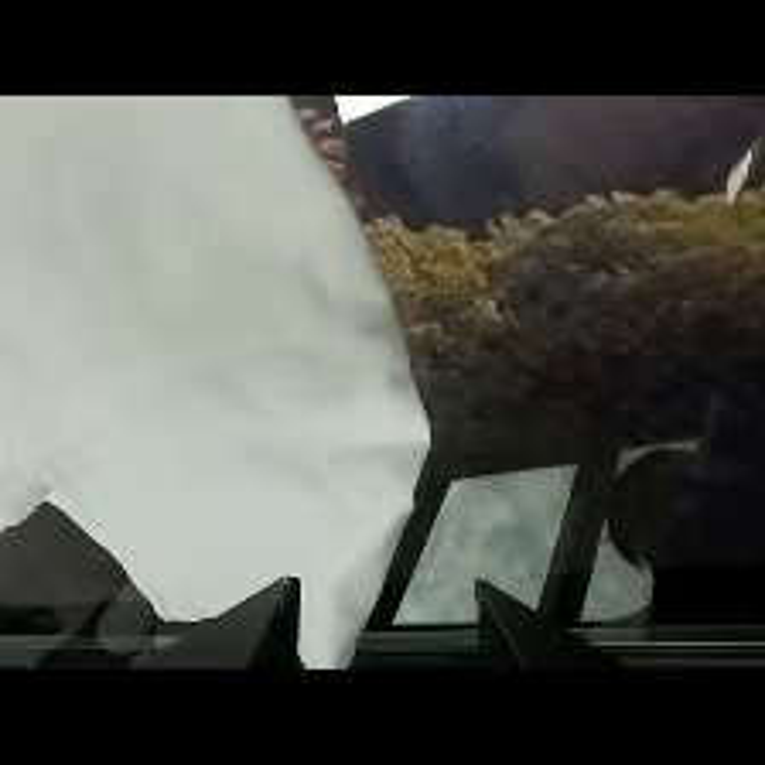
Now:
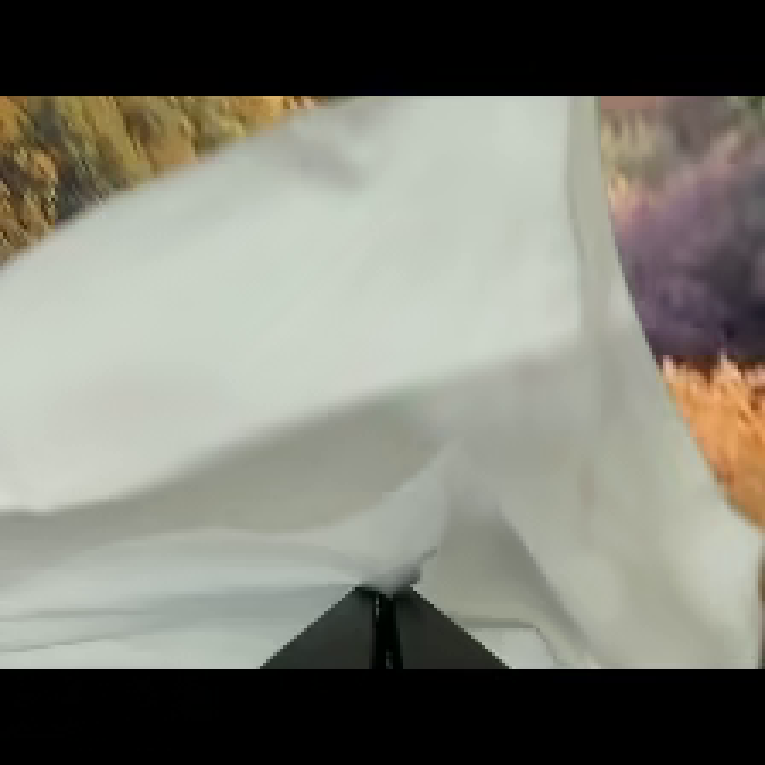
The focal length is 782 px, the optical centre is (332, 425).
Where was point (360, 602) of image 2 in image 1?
on the gripper
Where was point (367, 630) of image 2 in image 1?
on the gripper
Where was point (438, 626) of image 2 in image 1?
on the gripper
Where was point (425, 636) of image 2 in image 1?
on the gripper
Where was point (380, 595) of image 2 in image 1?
on the gripper
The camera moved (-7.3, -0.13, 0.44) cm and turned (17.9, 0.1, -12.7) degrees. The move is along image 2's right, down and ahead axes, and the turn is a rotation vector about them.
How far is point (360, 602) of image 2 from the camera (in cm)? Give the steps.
Same point in image 1: it moves with the camera, so can't triangulate
Estimated depth ~ 17.2 cm
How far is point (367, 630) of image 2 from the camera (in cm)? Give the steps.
Same point in image 1: it moves with the camera, so can't triangulate
Estimated depth ~ 15.8 cm
